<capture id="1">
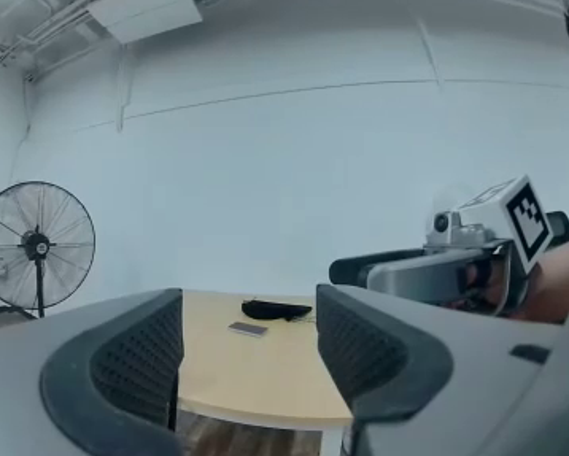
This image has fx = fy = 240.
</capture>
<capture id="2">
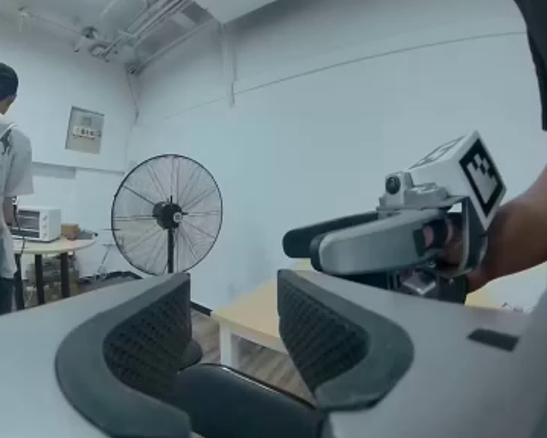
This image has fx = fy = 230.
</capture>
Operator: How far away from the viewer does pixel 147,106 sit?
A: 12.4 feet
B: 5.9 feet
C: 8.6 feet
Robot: C
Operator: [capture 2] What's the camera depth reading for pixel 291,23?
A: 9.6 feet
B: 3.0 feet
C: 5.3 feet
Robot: C
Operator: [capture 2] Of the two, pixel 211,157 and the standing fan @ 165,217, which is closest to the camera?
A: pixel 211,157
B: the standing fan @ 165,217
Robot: B
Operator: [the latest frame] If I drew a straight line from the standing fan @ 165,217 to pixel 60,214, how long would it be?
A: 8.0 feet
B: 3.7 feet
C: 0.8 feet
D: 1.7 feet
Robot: B
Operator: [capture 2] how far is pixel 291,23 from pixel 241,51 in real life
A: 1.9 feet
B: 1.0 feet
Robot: A
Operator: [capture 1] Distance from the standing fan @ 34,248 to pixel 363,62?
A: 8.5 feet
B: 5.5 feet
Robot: A
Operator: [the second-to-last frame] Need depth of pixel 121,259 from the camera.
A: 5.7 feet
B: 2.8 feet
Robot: A
